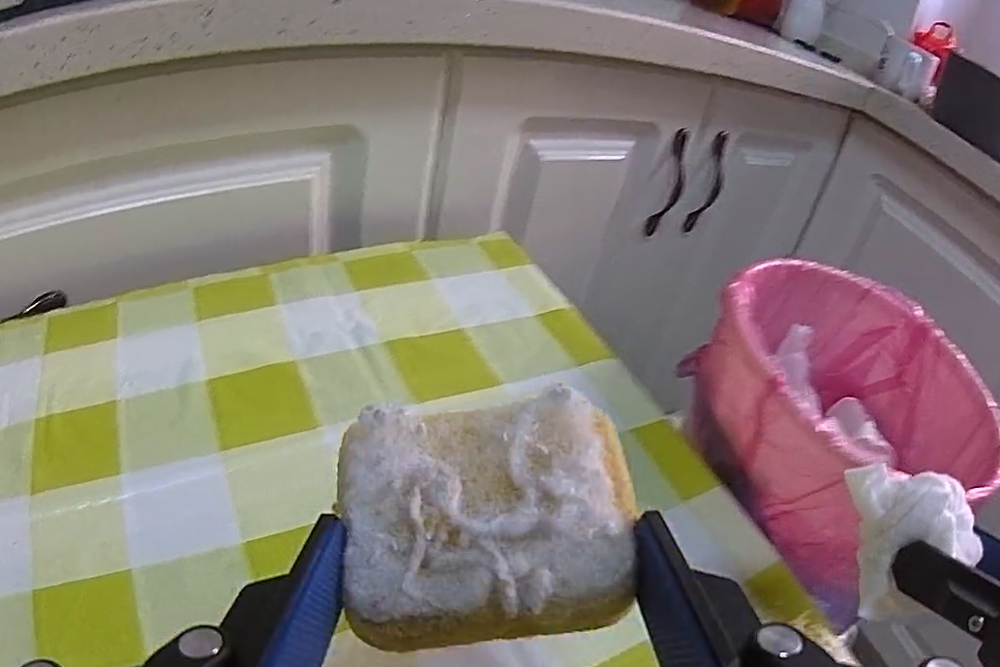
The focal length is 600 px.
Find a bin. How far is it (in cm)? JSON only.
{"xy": [833, 440], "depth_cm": 27.1}
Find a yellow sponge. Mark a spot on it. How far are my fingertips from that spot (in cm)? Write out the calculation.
Where the fingertips would meet: at (489, 535), depth ≈ 13.1 cm
Yellow sponge: at (485, 518), depth ≈ 11.7 cm
Ahead = object depth − fingertip depth = 11.7 − 13.1 = -1.4 cm
Right of the fingertips ≈ -0.1 cm
Down from the fingertips ≈ -0.7 cm
Straight-line distance = √(ahead² + right² + down²) = √((-1.4)² + (-0.1)² + (-0.7)²) = 1.6 cm
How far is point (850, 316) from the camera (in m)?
0.433
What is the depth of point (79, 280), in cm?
36.5
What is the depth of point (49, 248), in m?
0.335
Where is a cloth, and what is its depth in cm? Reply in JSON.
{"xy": [911, 518], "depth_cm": 15.6}
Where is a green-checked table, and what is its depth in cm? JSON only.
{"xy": [59, 440], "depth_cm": 27.2}
